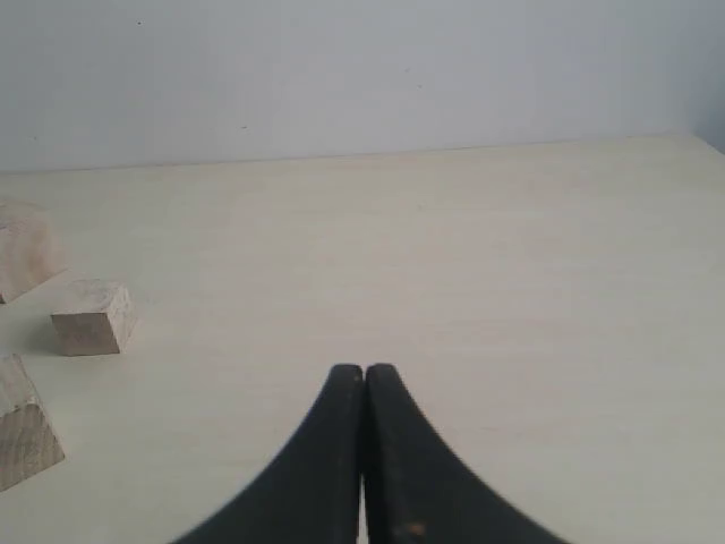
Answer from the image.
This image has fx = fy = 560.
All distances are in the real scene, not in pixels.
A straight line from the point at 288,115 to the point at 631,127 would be 40cm long.
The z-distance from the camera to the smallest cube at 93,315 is 38cm.
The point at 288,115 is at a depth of 64cm.
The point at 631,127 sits 66cm from the camera.
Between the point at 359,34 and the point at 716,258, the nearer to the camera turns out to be the point at 716,258.
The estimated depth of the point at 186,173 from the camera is 65cm.
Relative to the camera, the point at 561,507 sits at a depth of 29cm.
